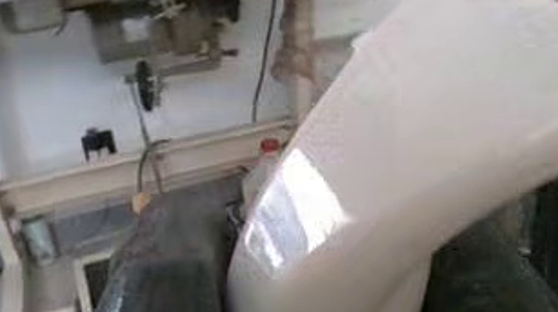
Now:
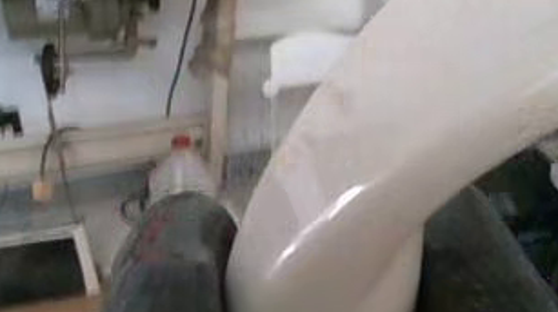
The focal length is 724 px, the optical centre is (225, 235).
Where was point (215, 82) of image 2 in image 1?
[298, 84]
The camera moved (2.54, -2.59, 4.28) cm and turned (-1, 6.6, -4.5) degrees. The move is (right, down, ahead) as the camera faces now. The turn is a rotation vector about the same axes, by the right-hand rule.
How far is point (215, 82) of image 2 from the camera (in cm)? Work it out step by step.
In image 1: (298, 84)
Lens distortion: small
With the camera's turn undone = (298, 84) rotated by (1, -6.6, 4.5) degrees = (227, 75)
Shift in x = 227 - 215 = 12 px
Pixels from centre = 227 - 225 = 2 px
Depth = (focal length * move right - pixels from centre * move ahead) / shift = (724 * 2.54 - 2 * 4.28) / 12 = (1838.96 - 8.56) / 12 = 1830.4 / 12 = 152.5 cm
